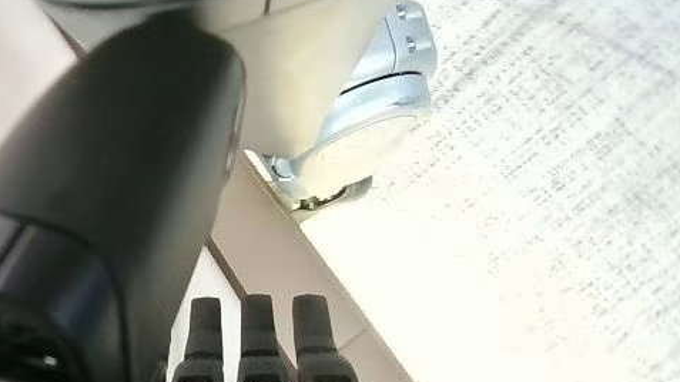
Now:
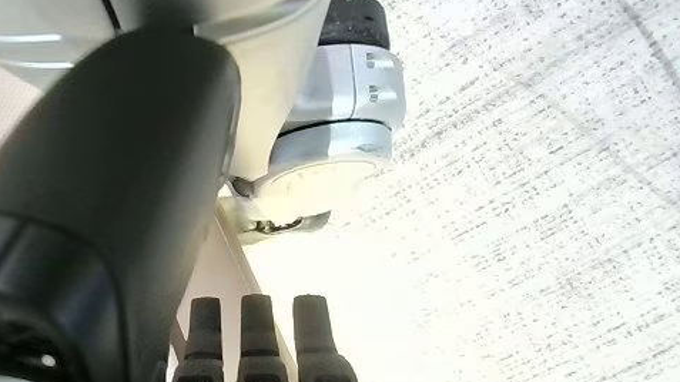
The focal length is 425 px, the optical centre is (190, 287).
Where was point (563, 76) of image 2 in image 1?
out of view
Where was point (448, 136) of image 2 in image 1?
[479, 74]
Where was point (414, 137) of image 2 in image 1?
[444, 82]
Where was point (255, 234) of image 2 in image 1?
[302, 212]
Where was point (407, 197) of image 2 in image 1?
[449, 144]
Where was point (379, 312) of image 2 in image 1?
[443, 266]
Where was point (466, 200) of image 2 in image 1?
[512, 134]
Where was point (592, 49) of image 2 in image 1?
out of view
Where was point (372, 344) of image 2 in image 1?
[442, 300]
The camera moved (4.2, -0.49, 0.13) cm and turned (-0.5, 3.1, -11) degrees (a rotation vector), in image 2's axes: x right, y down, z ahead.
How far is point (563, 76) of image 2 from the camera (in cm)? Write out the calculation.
Match in image 1: out of view, so can't triangulate
Depth ≈ 47.3 cm
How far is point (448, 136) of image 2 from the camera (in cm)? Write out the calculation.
Match in image 1: (479, 74)
Lens distortion: small
With the camera's turn undone = (479, 74) rotated by (0.5, -3.1, 11) degrees = (482, 132)
Shift in x = 482 − 448 = 34 px
Pixels from centre = 482 − 190 = 292 px
Depth = (focal length × move right − pixels from centre × move ahead) / shift = (425 × 4.2 − 292 × 0.13) / 34 = (1785 − 37.96) / 34 = 1747.04 / 34 = 51.4 cm
